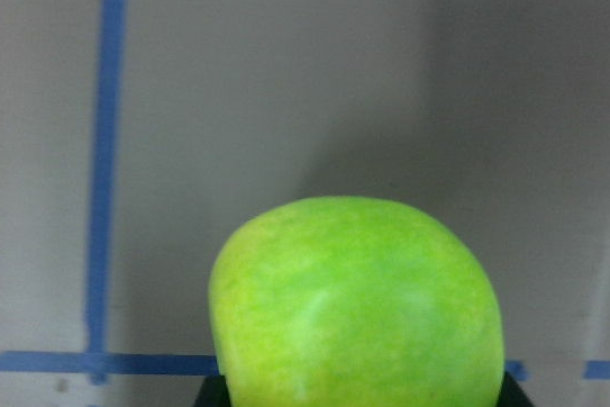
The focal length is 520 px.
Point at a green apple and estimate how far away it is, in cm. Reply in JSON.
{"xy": [357, 319], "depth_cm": 13.9}
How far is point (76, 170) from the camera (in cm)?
22.6
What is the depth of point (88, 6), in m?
0.22
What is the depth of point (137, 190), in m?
0.23
